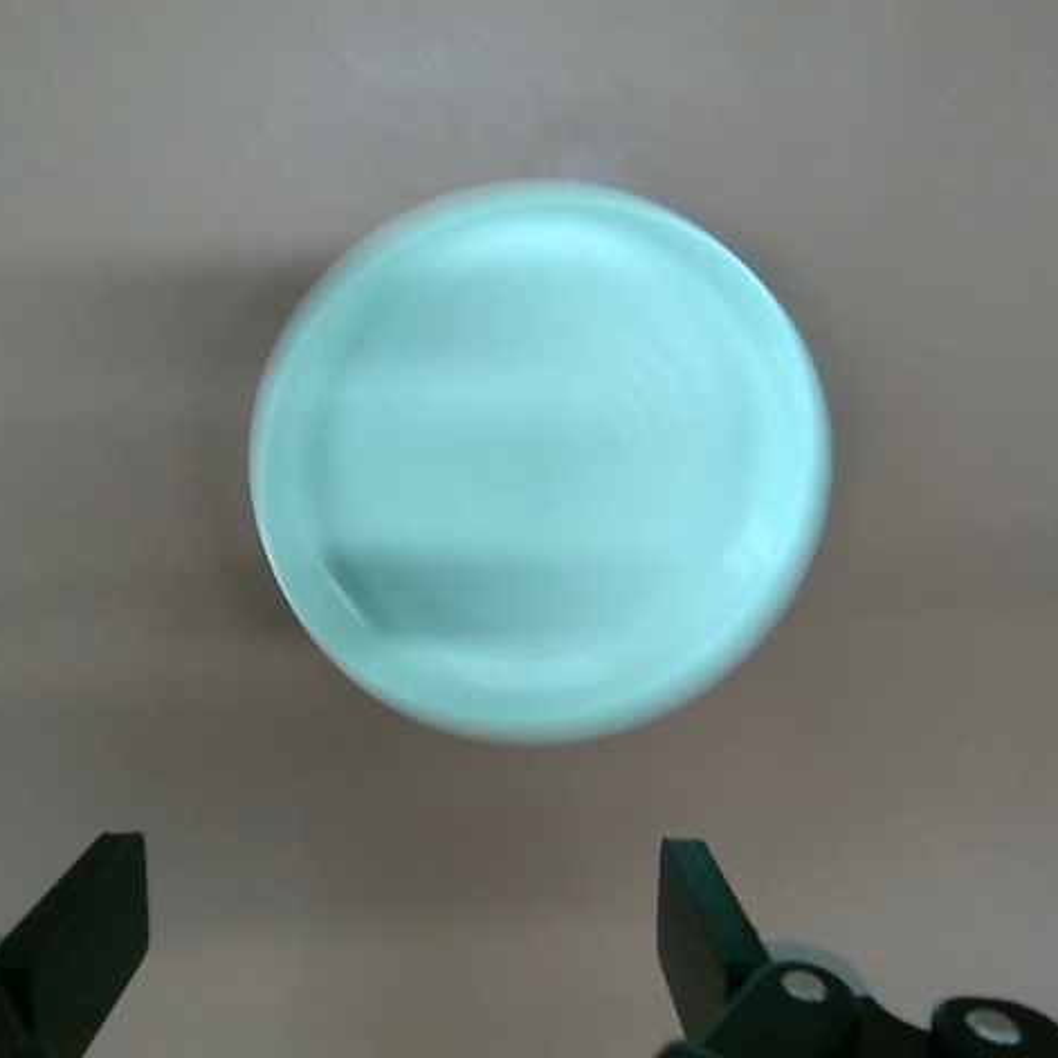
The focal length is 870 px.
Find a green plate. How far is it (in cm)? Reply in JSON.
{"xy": [540, 441], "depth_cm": 29.3}
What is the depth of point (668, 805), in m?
0.36
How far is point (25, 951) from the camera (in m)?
0.11
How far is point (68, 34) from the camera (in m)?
0.24
